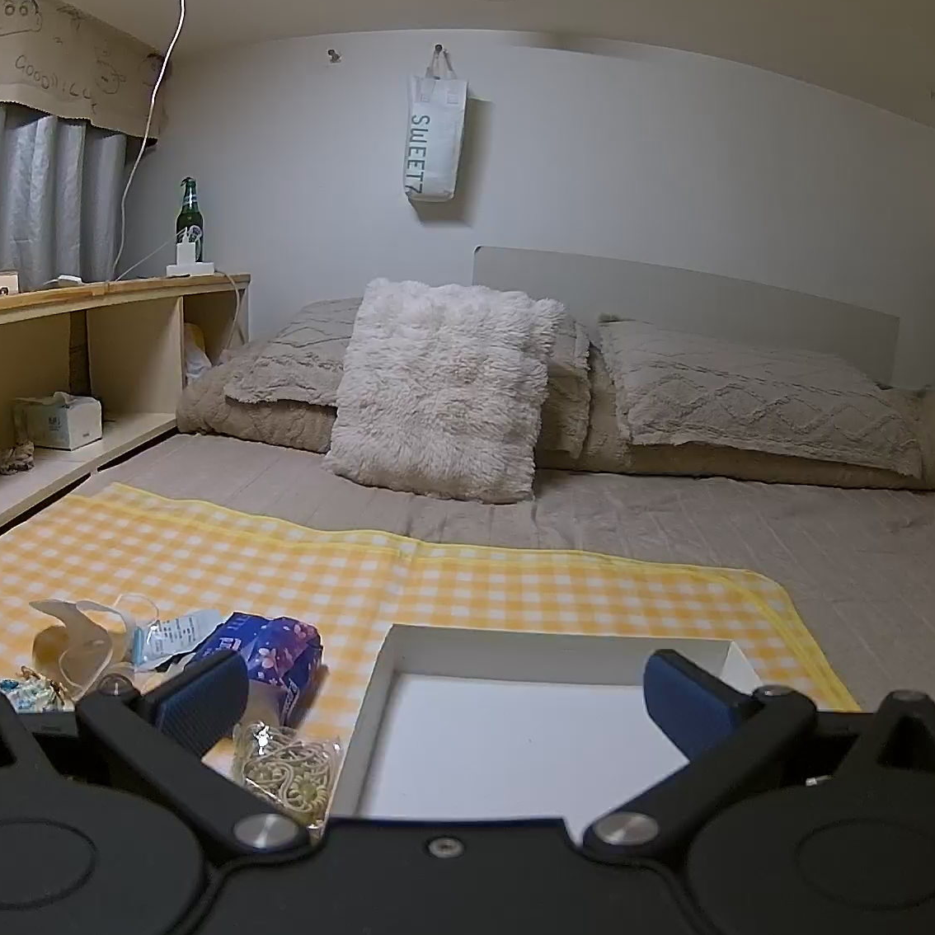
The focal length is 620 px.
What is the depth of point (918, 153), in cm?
109.6
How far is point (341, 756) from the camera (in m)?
0.43
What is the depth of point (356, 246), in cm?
137.7
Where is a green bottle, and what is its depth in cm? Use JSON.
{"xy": [188, 222], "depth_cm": 131.8}
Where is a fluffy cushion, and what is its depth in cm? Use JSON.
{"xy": [444, 378], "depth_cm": 97.2}
